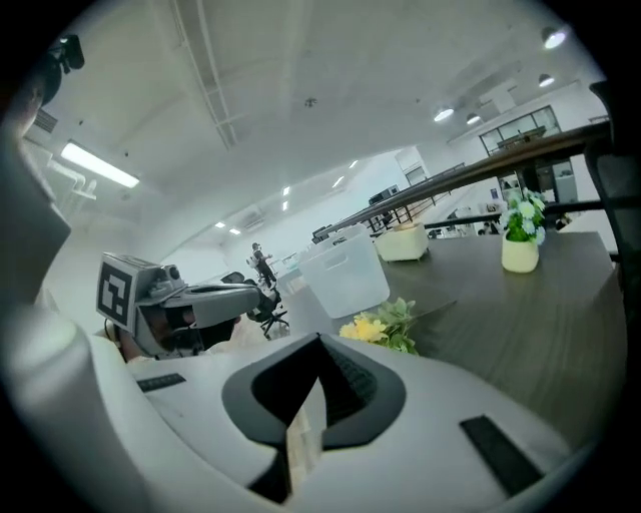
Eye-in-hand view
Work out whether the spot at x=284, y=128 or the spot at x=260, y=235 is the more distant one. The farther one is the spot at x=260, y=235.
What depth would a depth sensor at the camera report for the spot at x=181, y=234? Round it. 2.4 metres.
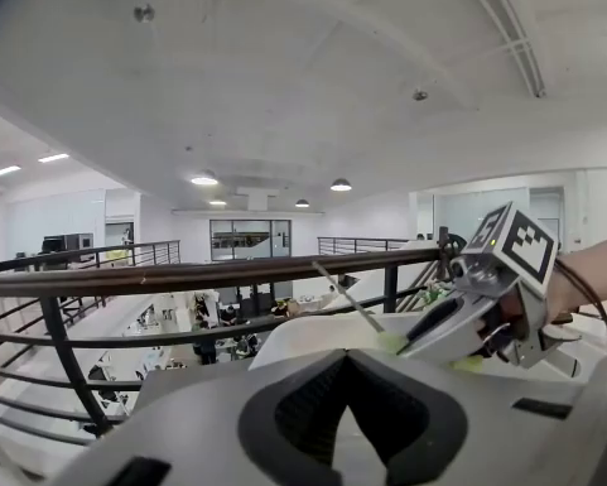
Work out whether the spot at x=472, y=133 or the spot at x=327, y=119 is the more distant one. The farther one is the spot at x=327, y=119.
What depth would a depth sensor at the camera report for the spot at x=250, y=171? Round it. 5.5 metres.
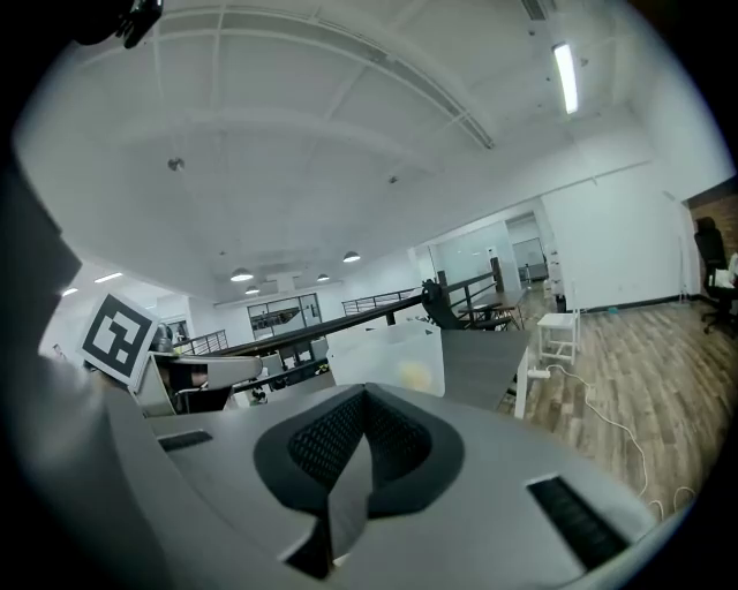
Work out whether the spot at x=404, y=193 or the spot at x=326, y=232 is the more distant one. The farther one is the spot at x=326, y=232.
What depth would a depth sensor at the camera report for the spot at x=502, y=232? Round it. 3.9 metres.
